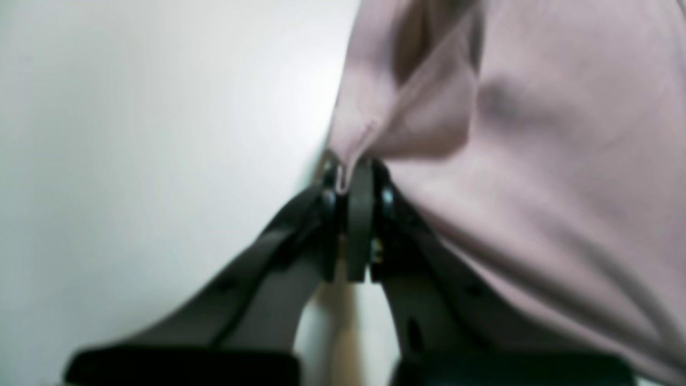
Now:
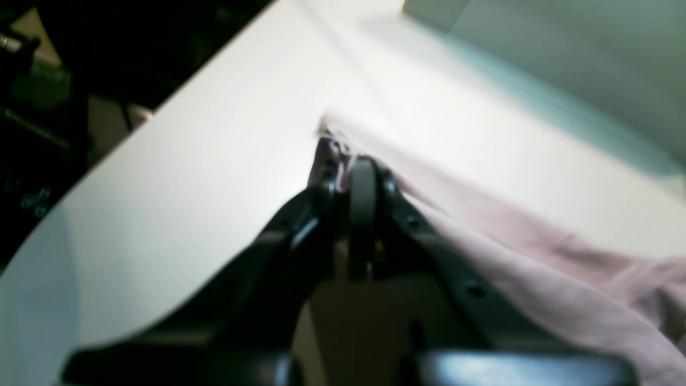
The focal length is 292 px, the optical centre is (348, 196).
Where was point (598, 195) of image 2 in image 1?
out of view
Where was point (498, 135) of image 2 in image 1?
out of view
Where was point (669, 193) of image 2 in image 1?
out of view
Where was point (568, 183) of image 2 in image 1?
out of view
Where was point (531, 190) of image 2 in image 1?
out of view
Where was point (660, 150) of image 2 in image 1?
out of view
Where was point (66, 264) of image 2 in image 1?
out of view
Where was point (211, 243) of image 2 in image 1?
[55, 64]
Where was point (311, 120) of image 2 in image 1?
out of view
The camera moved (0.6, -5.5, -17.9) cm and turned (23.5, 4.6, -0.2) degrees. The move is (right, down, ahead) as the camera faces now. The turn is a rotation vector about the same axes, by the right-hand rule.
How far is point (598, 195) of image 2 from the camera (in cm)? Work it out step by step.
Same point in image 1: out of view, so can't triangulate
Depth ≈ 49.0 cm
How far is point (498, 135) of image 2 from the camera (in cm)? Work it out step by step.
Same point in image 1: out of view, so can't triangulate
Depth ≈ 50.1 cm
